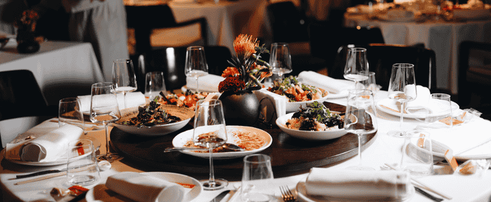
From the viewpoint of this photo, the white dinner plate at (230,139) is 1.79 m away.
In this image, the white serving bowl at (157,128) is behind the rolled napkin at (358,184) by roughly 0.40 m.
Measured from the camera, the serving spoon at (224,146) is 1.70 m away.
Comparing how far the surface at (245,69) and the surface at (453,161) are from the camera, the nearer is the surface at (453,161).
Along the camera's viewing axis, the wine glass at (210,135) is 1.52 m out.
